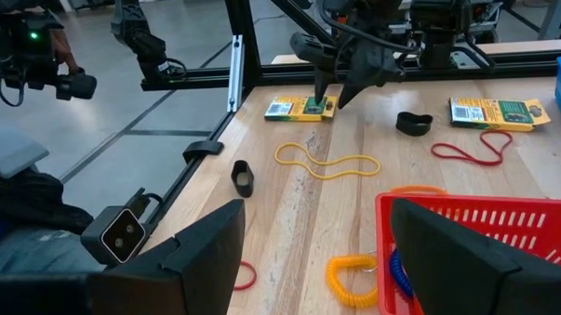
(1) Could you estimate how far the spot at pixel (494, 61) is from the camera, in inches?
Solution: 20.7 in or so.
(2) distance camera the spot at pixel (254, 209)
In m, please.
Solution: 0.359 m, roughly.
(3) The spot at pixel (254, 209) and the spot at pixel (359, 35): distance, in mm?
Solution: Around 256 mm.
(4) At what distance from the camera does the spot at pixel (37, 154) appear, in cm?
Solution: About 69.5 cm.
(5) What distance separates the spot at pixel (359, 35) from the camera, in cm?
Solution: Roughly 38.2 cm.
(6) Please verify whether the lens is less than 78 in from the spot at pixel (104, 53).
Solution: no
